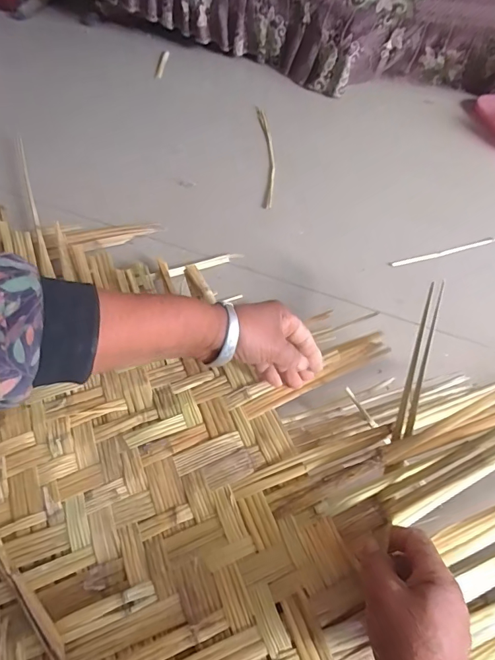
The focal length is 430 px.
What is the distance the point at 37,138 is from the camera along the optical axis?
5.207 feet

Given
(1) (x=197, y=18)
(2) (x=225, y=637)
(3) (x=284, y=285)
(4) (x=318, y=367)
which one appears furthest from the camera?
(1) (x=197, y=18)

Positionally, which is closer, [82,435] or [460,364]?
[82,435]

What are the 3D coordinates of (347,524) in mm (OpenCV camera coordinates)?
(88, 171, 381)

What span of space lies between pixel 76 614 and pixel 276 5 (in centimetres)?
110.2

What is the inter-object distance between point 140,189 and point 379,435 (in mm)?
1543

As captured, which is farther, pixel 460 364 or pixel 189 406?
pixel 460 364

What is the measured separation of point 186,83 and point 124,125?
1.436ft

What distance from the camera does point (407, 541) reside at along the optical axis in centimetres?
33.9

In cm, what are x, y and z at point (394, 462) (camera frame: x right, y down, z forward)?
(13.1, 11.8, 38.4)

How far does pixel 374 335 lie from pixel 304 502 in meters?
0.204

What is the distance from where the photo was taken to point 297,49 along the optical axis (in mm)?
941

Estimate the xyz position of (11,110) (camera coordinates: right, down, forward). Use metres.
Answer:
(-0.842, -0.784, 1.501)

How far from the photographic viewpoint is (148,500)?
0.425m

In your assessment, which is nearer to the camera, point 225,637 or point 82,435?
point 225,637

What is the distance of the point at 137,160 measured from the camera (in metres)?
1.523

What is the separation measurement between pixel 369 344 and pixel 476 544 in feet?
0.690

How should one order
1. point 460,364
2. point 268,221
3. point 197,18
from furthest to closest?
1. point 197,18
2. point 268,221
3. point 460,364

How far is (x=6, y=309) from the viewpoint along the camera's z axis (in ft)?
0.891

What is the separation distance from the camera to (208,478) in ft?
1.400

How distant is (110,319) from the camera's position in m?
0.321

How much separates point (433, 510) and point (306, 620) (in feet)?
0.483

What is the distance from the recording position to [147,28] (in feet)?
3.620
